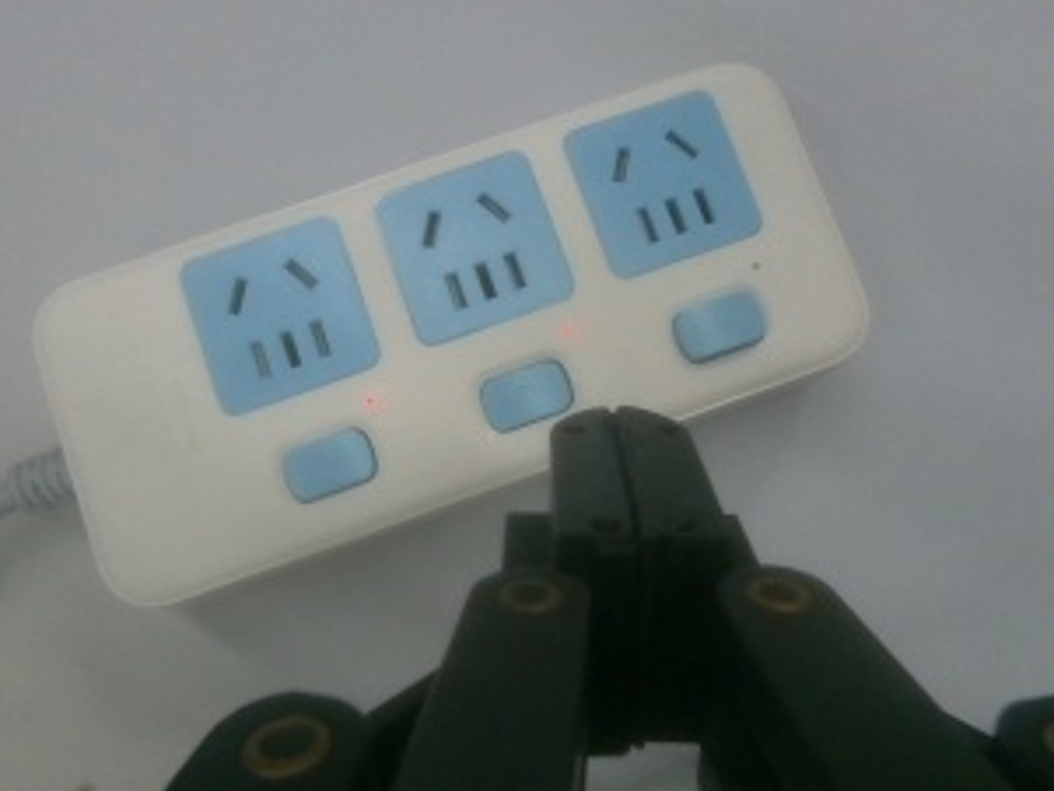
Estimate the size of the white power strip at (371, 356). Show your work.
Real size ≈ 16.3 cm
Edge pixels: (67, 460), (824, 204)
Size in pixels = √((824 - 67)² + (460 - 204)²) = 799 px
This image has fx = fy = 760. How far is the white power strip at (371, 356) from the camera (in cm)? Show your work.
Distance = focal length × real size / size in pixels = 760 × 16.3 / 799 = 15.5 cm
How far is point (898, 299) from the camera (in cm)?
18.9
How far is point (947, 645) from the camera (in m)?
0.180
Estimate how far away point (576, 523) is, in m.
0.083
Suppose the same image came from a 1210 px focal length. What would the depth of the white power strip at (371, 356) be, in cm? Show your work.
Distance = focal length × real size / size in pixels = 1210 × 16.3 / 799 = 24.7 cm
